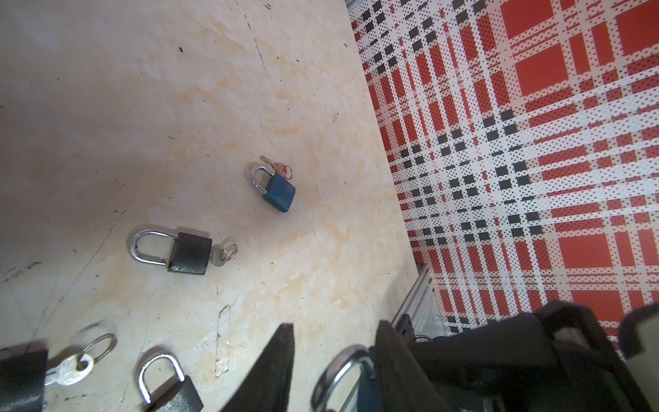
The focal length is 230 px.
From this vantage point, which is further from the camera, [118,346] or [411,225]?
[411,225]

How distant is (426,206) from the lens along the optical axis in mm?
653

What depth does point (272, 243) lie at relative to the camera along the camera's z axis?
0.29 m

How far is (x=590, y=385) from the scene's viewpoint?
0.283 feet

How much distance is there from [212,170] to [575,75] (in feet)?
2.13

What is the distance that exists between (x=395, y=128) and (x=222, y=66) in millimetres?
485

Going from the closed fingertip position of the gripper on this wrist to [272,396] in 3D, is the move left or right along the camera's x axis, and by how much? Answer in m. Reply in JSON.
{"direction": "left", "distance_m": 0.017}

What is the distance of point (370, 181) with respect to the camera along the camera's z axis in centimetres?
51.5

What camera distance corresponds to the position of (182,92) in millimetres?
237

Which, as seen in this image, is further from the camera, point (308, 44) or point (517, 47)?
point (517, 47)

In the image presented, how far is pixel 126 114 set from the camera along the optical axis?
0.20 meters

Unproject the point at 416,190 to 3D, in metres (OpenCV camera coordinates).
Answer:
(0.233, -0.035, 0.658)

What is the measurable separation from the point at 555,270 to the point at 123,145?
774 millimetres

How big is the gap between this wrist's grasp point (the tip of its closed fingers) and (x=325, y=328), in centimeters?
25.9

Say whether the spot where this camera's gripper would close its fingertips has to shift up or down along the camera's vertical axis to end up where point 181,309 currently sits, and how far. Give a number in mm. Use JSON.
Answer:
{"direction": "down", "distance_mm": 36}

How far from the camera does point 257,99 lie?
31.2cm

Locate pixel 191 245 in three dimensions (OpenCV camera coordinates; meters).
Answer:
(-0.128, 0.035, 0.207)

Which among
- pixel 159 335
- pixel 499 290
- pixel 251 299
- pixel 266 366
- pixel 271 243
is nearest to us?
pixel 266 366

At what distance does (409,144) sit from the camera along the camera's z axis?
2.102 ft

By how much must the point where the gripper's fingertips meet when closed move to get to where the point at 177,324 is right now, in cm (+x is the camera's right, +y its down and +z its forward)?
(-13.4, 4.6, 10.4)

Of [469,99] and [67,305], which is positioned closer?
[67,305]

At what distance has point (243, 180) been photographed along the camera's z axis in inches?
10.72

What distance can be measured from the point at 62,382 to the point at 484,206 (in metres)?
0.70

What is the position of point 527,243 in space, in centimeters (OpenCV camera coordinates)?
(45.0, 8.7, 54.1)

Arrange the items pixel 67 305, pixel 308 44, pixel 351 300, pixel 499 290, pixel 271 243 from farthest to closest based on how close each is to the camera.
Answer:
pixel 499 290
pixel 308 44
pixel 351 300
pixel 271 243
pixel 67 305

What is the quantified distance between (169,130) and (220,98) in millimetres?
74

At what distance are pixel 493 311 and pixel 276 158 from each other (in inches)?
26.25
